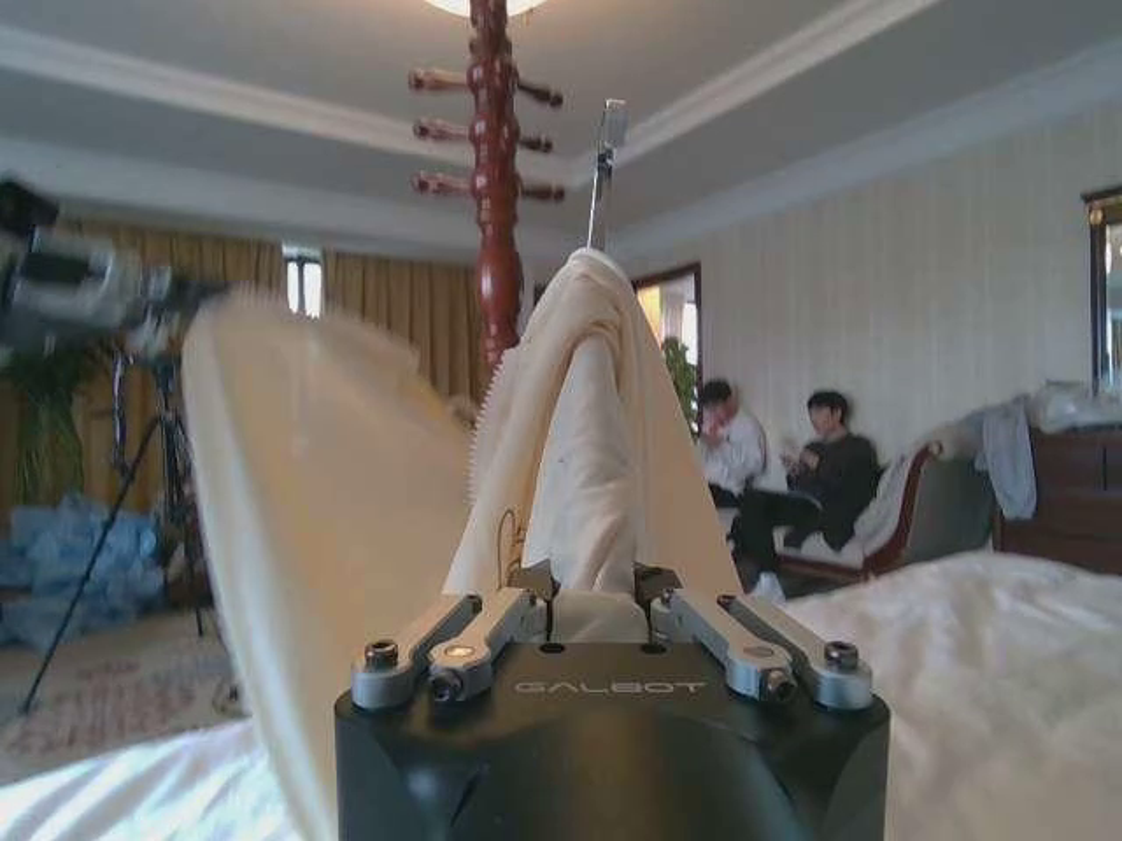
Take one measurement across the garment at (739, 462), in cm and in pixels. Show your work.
Physical size: about 35.3 cm
Endpoints: (720, 435), (752, 479)
Apparent size = sqrt((752 - 720)^2 + (479 - 435)^2) = 54 px
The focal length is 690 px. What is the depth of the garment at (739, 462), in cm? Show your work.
Distance from the camera = focal length * physical size / apparent size = 690 * 35.3 / 54 = 451.1 cm
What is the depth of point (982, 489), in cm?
313.8
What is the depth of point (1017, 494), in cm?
274.8
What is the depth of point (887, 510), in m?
2.990
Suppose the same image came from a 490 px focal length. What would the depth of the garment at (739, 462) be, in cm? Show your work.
Distance from the camera = focal length * physical size / apparent size = 490 * 35.3 / 54 = 320.3 cm
